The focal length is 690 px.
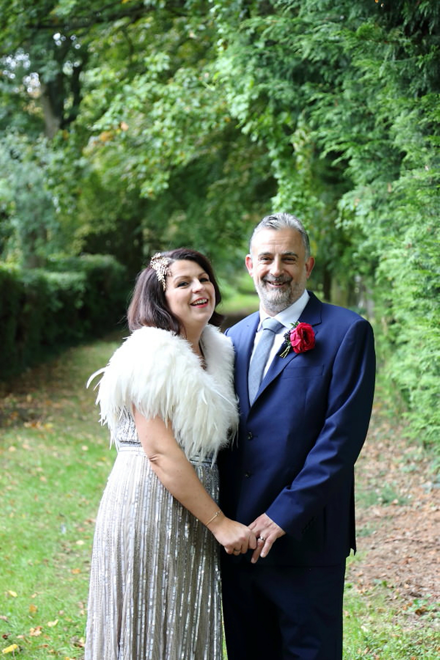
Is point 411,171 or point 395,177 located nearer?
point 411,171

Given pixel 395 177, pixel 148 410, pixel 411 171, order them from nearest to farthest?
pixel 148 410
pixel 411 171
pixel 395 177

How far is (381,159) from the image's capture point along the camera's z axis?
18.9 feet

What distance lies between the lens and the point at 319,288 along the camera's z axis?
14.4 m

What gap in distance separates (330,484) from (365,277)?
22.6 ft

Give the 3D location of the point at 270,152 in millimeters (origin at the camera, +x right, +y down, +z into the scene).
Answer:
(583, -2069, 8047)

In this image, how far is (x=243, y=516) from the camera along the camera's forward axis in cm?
275

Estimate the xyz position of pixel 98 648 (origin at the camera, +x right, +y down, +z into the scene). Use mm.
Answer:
(-475, 1246, 2705)

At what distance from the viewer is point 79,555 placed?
5766 millimetres

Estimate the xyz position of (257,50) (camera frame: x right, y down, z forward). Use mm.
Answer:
(355, -2617, 6457)

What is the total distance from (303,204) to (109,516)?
5581mm

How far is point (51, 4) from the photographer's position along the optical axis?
1034 cm

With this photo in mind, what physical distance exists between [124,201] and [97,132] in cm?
422

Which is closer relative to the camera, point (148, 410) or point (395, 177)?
point (148, 410)

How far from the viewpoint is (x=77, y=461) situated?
838cm

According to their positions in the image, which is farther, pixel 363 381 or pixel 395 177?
pixel 395 177

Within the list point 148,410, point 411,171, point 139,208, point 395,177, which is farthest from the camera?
point 139,208

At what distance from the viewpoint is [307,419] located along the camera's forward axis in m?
2.68

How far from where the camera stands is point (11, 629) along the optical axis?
4.35 meters

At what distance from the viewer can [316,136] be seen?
21.4ft

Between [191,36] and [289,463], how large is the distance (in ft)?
30.6

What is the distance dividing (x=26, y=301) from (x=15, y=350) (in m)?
0.94

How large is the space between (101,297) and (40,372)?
5.29 meters
